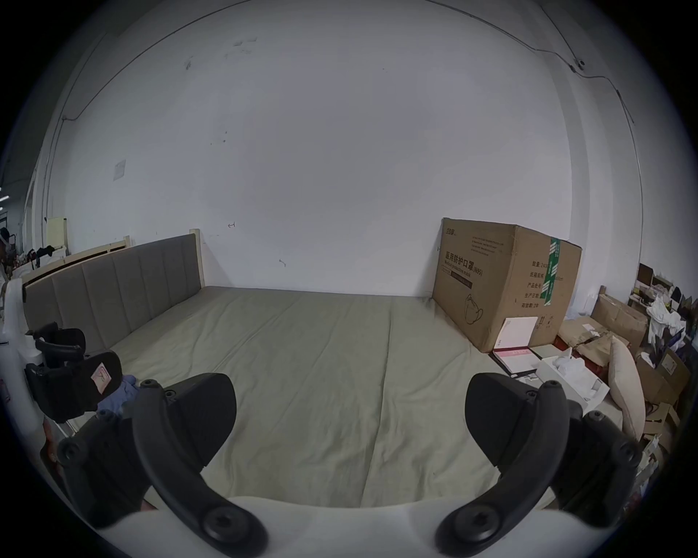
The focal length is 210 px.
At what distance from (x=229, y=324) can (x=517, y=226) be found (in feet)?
3.72

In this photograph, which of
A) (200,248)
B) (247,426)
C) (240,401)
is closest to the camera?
(247,426)

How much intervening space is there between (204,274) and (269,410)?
112.6 cm

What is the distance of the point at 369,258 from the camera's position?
1.15 metres

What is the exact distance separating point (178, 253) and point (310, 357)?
0.94 metres

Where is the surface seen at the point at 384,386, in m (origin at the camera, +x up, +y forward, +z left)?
(-0.292, 0.508, -0.095)

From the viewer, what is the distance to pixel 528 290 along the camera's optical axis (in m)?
0.58

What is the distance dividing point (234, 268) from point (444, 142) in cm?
145.7

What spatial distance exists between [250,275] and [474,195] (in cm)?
142.1

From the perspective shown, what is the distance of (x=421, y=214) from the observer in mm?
1076

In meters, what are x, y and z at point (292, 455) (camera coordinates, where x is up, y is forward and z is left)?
(-0.347, 0.300, 0.110)

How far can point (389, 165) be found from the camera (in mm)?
998

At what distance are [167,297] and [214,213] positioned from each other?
22.40 inches

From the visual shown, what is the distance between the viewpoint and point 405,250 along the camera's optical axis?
113.7 cm

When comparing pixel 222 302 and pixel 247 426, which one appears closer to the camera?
pixel 247 426

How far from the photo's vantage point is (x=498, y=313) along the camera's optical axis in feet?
2.01

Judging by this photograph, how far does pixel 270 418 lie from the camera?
379mm

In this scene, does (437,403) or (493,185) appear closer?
(437,403)

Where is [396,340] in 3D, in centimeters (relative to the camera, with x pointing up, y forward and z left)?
(-22.8, 73.9, -17.8)

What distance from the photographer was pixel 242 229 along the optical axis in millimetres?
1083

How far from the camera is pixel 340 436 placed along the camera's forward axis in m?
0.36

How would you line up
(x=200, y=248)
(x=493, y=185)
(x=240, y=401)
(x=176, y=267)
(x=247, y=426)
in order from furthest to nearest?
(x=200, y=248) > (x=493, y=185) > (x=176, y=267) > (x=240, y=401) > (x=247, y=426)

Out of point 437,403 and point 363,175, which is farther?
point 363,175
